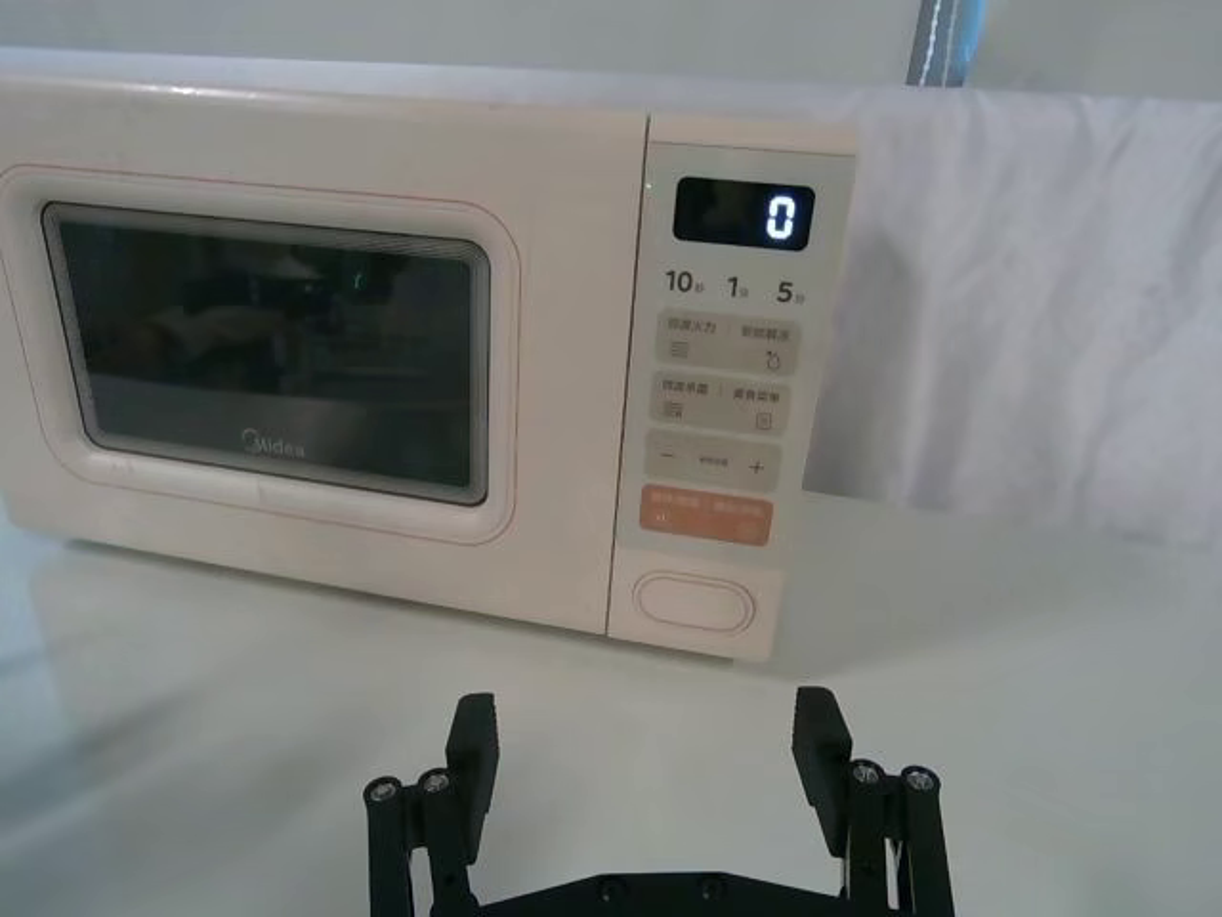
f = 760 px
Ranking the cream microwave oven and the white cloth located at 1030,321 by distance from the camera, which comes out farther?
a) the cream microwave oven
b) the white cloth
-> b
